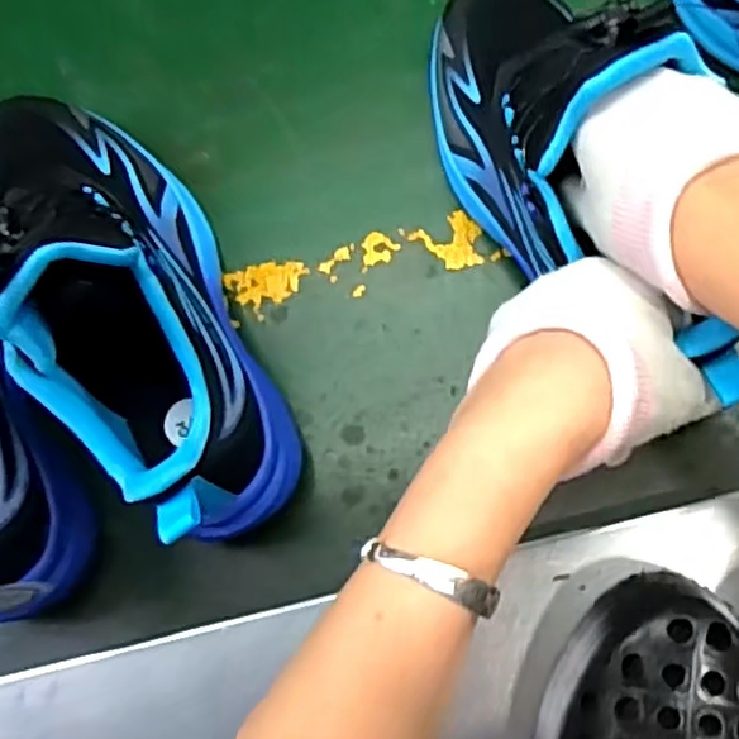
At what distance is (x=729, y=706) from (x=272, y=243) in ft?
1.095

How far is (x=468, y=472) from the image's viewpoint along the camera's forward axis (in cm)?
26.6

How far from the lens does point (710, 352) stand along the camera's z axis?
30.6 cm

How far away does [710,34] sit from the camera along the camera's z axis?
1.438ft

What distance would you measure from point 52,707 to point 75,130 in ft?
0.954

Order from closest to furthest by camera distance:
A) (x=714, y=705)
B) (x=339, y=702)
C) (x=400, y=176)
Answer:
(x=339, y=702) < (x=714, y=705) < (x=400, y=176)

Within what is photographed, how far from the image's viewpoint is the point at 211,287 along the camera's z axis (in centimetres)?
45.2

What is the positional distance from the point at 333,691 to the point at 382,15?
393mm

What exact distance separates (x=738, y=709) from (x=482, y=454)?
148 mm

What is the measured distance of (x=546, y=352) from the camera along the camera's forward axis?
29.1cm

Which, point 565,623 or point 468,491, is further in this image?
point 565,623

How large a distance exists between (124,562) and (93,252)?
0.586 feet

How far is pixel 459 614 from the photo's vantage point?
262 millimetres

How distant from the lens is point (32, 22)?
536mm

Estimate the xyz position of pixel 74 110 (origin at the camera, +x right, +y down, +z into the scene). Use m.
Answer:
(-0.151, -0.132, 0.471)

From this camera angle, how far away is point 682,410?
30.7 centimetres

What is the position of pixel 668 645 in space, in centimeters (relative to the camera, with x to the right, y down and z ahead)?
(11.7, 10.8, 29.8)

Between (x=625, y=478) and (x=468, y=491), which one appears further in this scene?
(x=625, y=478)

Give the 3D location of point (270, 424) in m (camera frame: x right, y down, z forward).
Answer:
(-0.047, 0.029, 0.415)

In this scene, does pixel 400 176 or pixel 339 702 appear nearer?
pixel 339 702

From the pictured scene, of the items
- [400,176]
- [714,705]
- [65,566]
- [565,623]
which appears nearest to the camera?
[714,705]

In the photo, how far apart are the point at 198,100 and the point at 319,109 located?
0.069 metres

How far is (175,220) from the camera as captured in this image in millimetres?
450
